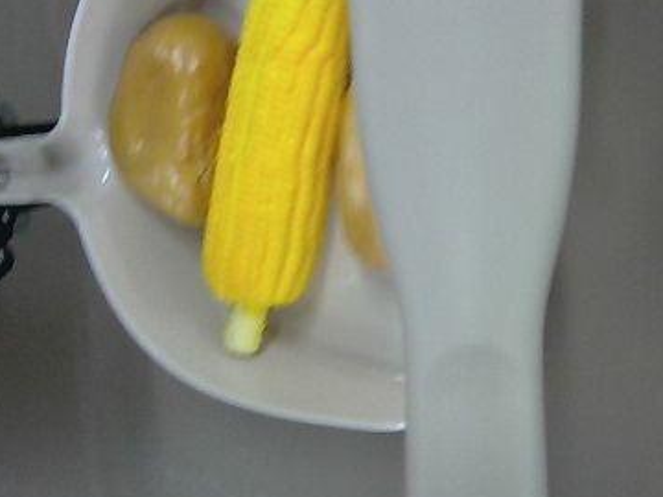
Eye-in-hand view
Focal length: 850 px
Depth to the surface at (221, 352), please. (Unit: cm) 39.4 cm
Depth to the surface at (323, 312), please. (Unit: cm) 39.9 cm
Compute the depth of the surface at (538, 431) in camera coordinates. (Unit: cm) 11.5 cm
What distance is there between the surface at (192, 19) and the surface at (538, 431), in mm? 302 mm
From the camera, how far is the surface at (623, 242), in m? 0.323 m
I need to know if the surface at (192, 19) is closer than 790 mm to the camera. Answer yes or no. yes
